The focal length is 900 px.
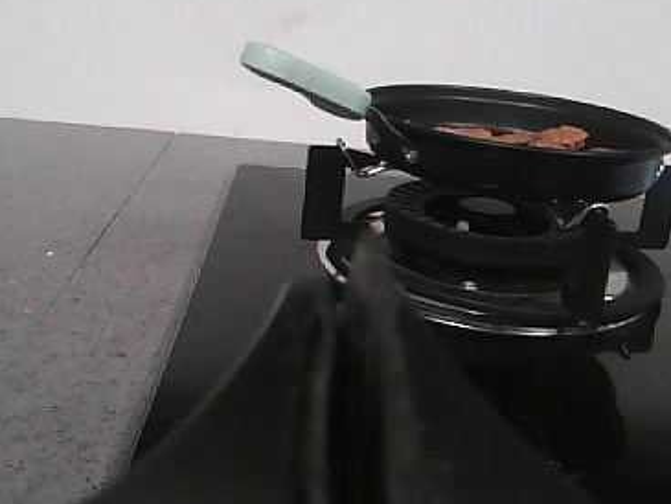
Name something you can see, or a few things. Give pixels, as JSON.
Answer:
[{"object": "black frying pan", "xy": [521, 137]}]

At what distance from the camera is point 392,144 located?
1.374 ft

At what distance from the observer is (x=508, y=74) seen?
2.402 ft

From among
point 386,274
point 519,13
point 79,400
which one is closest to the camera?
point 386,274

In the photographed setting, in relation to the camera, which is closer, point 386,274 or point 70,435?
point 386,274

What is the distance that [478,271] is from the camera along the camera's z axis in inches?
17.33

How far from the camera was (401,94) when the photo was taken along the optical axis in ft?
1.708

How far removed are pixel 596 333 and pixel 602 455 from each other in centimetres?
10.2

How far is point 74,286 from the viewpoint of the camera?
43.9 cm

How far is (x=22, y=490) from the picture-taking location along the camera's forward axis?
292 mm

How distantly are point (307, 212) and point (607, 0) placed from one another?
15.29 inches

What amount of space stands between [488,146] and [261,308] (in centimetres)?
13.3

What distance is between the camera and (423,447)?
0.079 m

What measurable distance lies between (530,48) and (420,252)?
0.340m

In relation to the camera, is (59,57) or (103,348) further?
(59,57)

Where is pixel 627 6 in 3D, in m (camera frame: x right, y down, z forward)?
(0.237, -0.198, 0.711)

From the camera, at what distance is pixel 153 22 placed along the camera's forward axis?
0.714 metres

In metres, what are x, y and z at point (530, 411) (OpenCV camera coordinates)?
(0.075, 0.060, 0.356)
